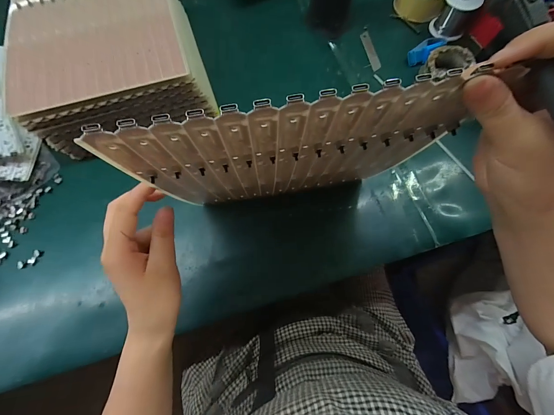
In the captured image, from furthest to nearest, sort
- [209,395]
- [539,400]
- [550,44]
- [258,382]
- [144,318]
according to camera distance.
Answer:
[209,395] → [258,382] → [539,400] → [144,318] → [550,44]

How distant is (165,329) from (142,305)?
0.032 metres

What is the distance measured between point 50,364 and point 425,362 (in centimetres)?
84.8

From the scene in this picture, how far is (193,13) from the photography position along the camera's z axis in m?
0.572

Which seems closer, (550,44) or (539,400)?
(550,44)

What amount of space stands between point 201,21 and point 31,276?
53.4cm

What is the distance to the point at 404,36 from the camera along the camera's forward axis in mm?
519

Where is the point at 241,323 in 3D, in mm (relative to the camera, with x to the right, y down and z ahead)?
(-58, 186, 445)

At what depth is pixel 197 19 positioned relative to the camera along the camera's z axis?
55.7cm

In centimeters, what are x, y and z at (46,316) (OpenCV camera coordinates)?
(-30.6, 14.5, 36.7)

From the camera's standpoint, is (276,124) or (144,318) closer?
(276,124)

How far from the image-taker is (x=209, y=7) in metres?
0.562

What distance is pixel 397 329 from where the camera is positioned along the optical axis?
1.528 feet

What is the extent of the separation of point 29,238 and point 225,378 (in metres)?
0.355

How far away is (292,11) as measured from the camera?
0.561 m

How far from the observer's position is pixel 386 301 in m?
0.501

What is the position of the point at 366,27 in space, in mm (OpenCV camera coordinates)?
(176, -352, 541)

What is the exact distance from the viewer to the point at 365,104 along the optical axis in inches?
6.19

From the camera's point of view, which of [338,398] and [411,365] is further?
[411,365]

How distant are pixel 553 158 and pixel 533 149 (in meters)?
0.011

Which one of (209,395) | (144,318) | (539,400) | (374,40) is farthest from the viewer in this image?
(374,40)

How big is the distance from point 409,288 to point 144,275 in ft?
2.705

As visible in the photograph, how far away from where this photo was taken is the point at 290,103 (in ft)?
0.474
